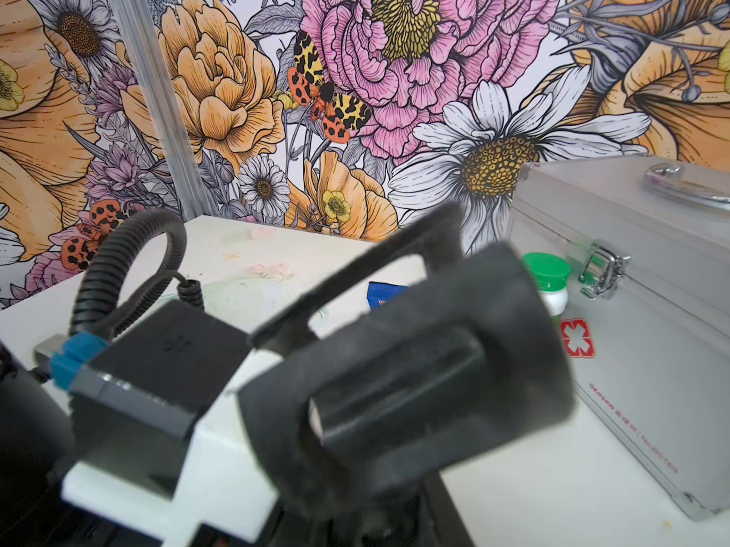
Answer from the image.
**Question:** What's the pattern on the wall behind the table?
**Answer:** It has large illustrated flowers in orange, pink and white, with spotted butterflies among them.

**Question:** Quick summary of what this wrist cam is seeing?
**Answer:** A black gripper and part of the robot arm fill the foreground over a white table, with a silver-grey case and a green-capped white bottle on the right and a floral wall behind.

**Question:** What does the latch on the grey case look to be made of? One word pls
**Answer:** Metal

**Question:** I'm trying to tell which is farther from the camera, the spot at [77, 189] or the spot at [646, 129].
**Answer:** spot at [77, 189]

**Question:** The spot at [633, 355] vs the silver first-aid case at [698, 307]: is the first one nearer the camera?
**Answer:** No

